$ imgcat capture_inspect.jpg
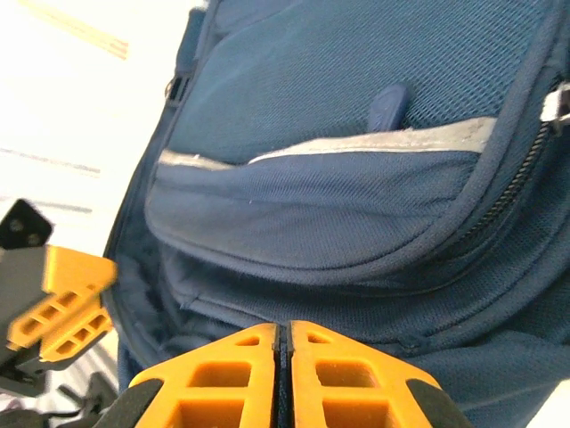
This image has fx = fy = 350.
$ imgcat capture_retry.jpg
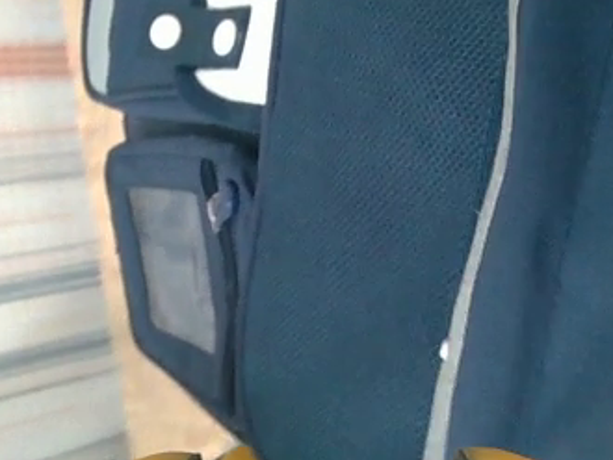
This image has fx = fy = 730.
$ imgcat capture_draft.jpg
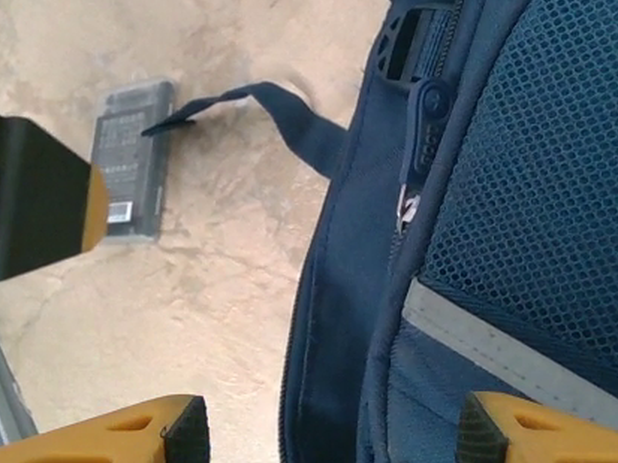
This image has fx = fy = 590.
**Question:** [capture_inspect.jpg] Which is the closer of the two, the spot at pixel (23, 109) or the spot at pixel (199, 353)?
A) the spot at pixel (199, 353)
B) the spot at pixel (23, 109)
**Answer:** A

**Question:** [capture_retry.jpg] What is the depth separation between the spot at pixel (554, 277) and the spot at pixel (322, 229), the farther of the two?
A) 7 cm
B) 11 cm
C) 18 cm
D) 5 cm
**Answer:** A

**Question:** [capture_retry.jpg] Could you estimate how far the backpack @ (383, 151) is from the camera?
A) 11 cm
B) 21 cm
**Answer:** B

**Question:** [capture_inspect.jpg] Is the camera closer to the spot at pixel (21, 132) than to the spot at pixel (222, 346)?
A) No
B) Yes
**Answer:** A

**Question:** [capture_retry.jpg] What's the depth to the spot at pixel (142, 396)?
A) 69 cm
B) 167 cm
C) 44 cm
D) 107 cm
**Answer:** A

